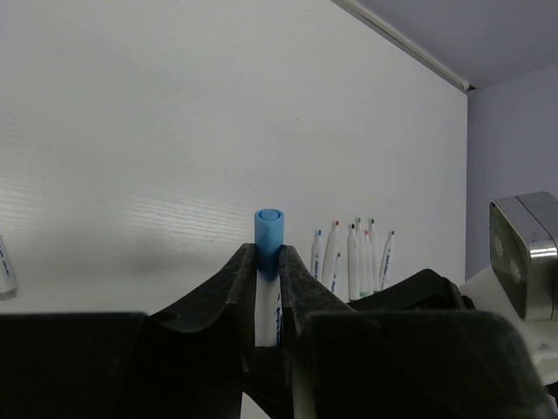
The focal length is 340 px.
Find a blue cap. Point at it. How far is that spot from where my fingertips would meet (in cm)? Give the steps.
Where the fingertips would meet: at (268, 251), depth: about 14.9 cm
Blue cap: at (268, 220), depth: about 13.9 cm
Ahead = object depth - fingertip depth = 13.9 - 14.9 = -1.0 cm
Right of the fingertips: about 0.0 cm
Down from the fingertips: about -1.4 cm
Total distance = sqrt(ahead^2 + right^2 + down^2) = sqrt((-1.0)^2 + 0.0^2 + (-1.4)^2) = 1.7 cm
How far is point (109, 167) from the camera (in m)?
0.303
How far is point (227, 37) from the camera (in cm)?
38.0
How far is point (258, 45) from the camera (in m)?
0.404
